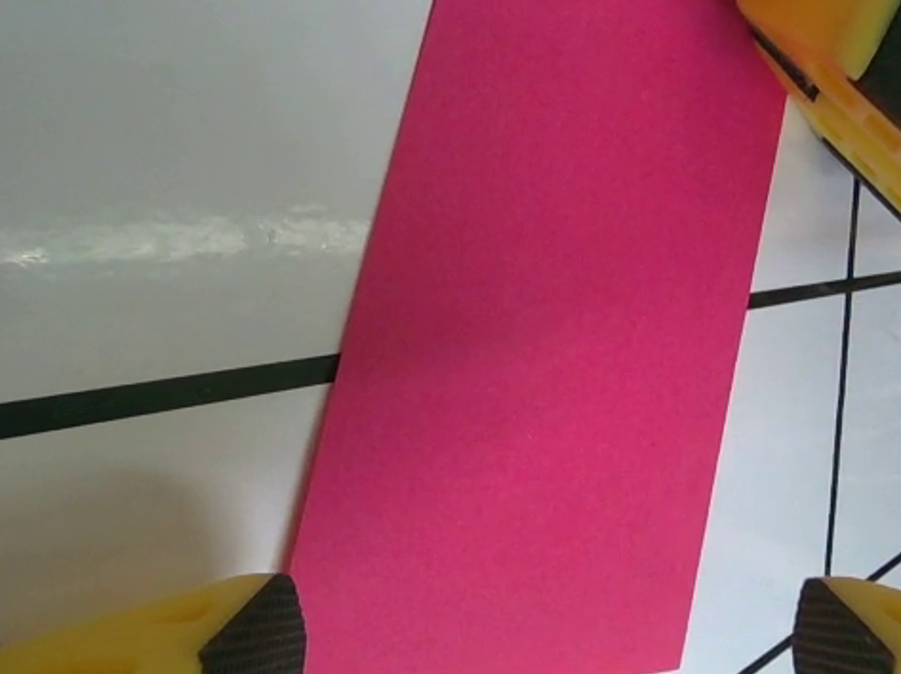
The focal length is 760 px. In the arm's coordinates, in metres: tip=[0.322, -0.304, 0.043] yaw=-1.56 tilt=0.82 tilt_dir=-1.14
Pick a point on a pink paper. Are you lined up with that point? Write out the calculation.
Pink paper: pixel (513, 473)
Spot straight below the gripper: (400, 532)
Offset right in the picture ~ 0.024 m
Offset up in the picture ~ 0.004 m
Picture right, in the arm's axes = (cos(yaw), sin(yaw)) = (cos(-1.56), sin(-1.56)) = (0.011, -1.000)
Picture up, in the arm's axes = (-sin(yaw), cos(yaw)) = (1.000, 0.011)
Move = offset right * picture right + offset up * picture up = 0.024 * (0.011, -1.000) + 0.004 * (1.000, 0.011) = (0.004, -0.024) m
Target = tip + move = (0.322, -0.304) + (0.004, -0.024) = (0.326, -0.328) m
Length of the move = sqrt(0.004**2 + (-0.024)**2) = 0.024 m
Lined up (within 0.02 m)? 0.024 >= 0.02, so no
